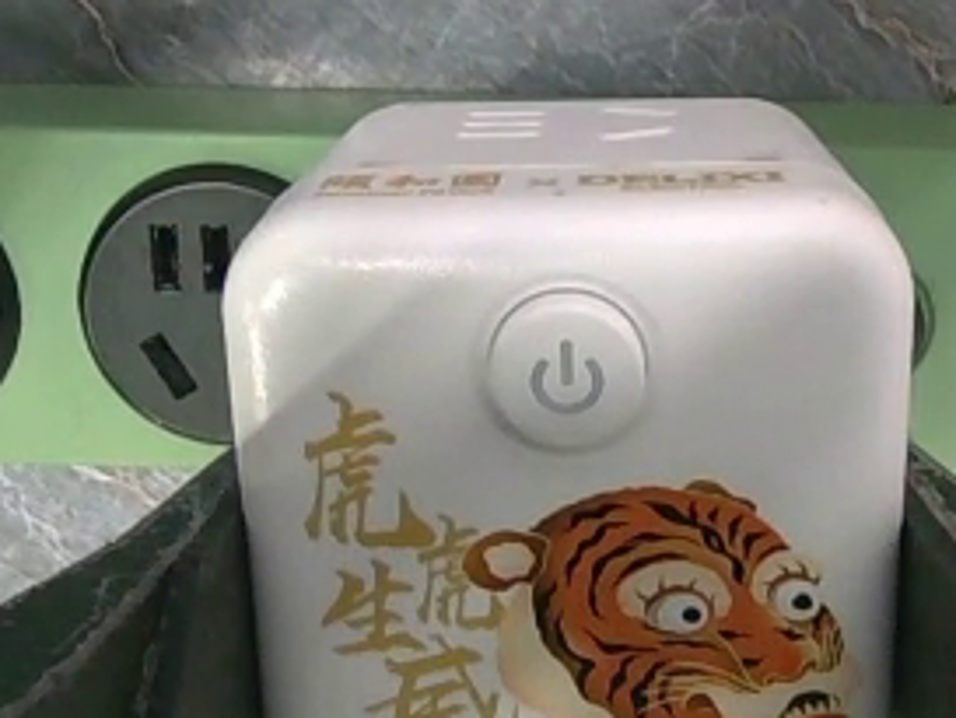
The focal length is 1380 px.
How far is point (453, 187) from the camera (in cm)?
11.5
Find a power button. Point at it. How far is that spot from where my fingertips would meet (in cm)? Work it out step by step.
Where the fingertips would meet: at (581, 461), depth ≈ 14.9 cm
Power button: at (562, 351), depth ≈ 10.8 cm
Forward = object depth − fingertip depth = 10.8 − 14.9 = -4.1 cm
Right of the fingertips ≈ -0.1 cm
Down from the fingertips ≈ -1.4 cm
Distance = √(forward² + right² + down²) = √((-4.1)² + (-0.1)² + (-1.4)²) = 4.3 cm
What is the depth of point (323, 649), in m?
0.114
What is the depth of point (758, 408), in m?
0.110
